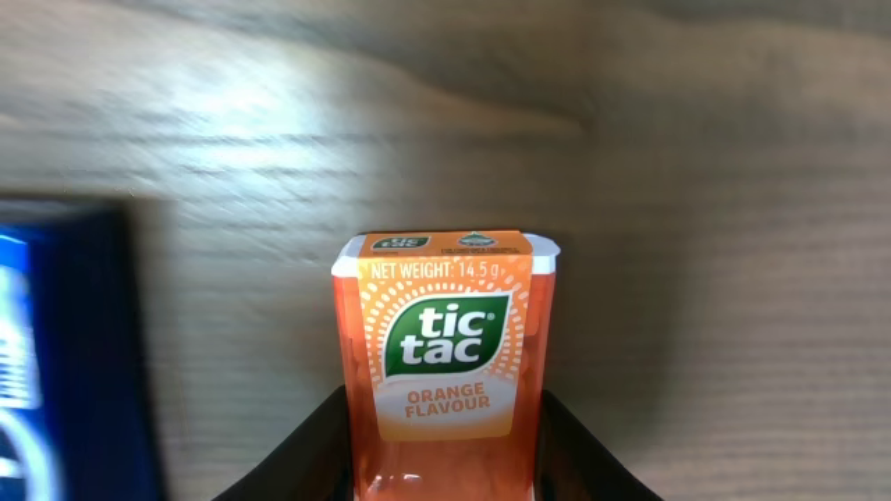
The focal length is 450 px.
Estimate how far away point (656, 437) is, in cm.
11.0
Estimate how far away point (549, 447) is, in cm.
7.6
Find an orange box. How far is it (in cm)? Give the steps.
Location: (443, 292)
Opposite edges: (344, 366), (543, 366)
Apparent size = 543 - 344 = 199 px
True size: about 3.5 cm
Distance = focal length * true size / apparent size = 450 * 3.5 / 199 = 7.9 cm
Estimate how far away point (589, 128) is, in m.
0.088
